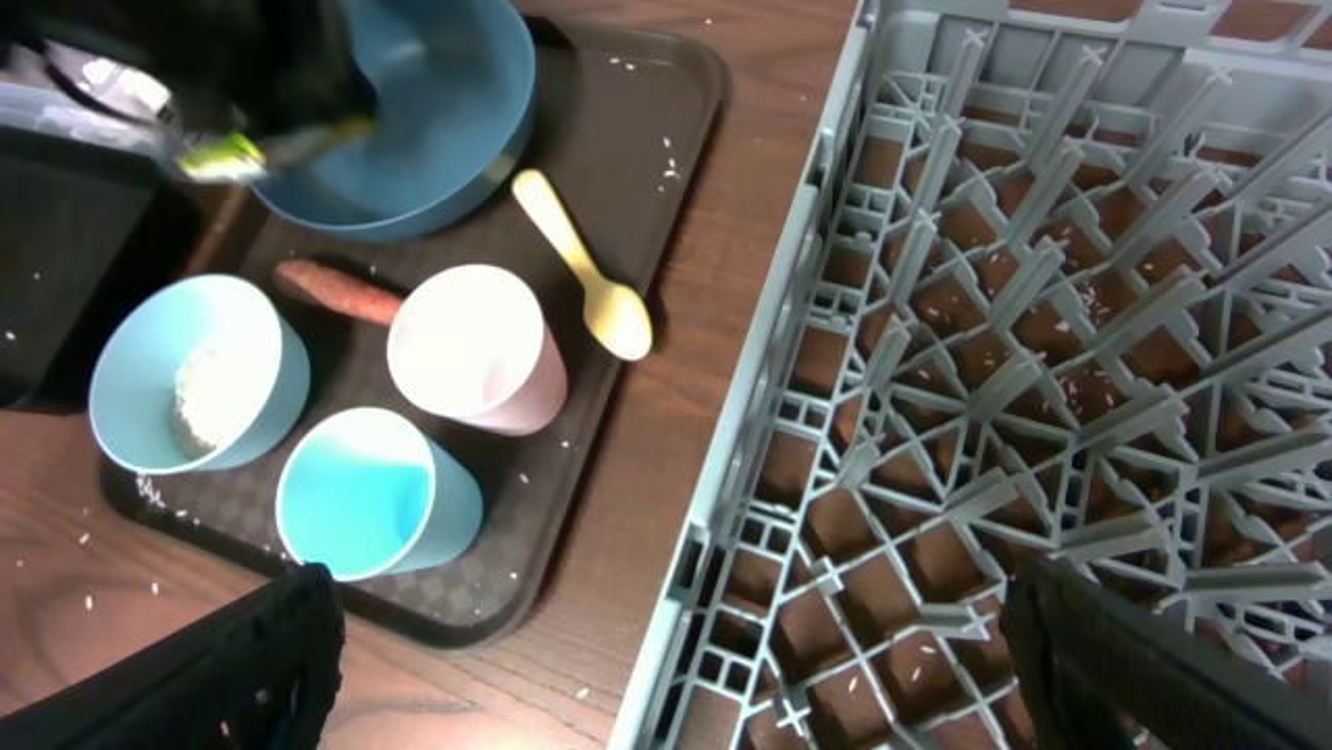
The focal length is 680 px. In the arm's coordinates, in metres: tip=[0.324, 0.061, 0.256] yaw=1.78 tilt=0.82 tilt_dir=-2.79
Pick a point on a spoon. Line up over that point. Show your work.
Spoon: at (617, 319)
Where the gripper would land: (740, 635)
Gap right in the image: about -0.063 m
Gap up in the image: about 0.166 m
Image right, in the arm's axes = (cos(yaw), sin(yaw)) = (cos(1.78), sin(1.78)) = (-0.208, 0.978)
Image up, in the arm's axes = (-sin(yaw), cos(yaw)) = (-0.978, -0.208)
Move = gap right * image right + gap up * image up = -0.063 * (-0.208, 0.978) + 0.166 * (-0.978, -0.208) = (-0.149, -0.096) m
New position = tip + move = (0.324, 0.061) + (-0.149, -0.096) = (0.175, -0.035) m
Length of the move = sqrt((-0.149)^2 + (-0.096)^2) = 0.177 m
Lined up to begin with (within 0.02 m)? 0.177 >= 0.02, so no
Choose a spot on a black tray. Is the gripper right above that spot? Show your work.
Black tray: at (612, 107)
Where the gripper would land: (740, 635)
Gap right in the image: about -0.073 m
Gap up in the image: about 0.334 m
Image right, in the arm's axes = (cos(yaw), sin(yaw)) = (cos(1.78), sin(1.78)) = (-0.208, 0.978)
Image up, in the arm's axes = (-sin(yaw), cos(yaw)) = (-0.978, -0.208)
Move = gap right * image right + gap up * image up = -0.073 * (-0.208, 0.978) + 0.334 * (-0.978, -0.208) = (-0.311, -0.141) m
New position = tip + move = (0.324, 0.061) + (-0.311, -0.141) = (0.013, -0.080) m
Length of the move = sqrt((-0.311)^2 + (-0.141)^2) = 0.341 m
Lined up (within 0.02 m)? 0.341 >= 0.02, so no
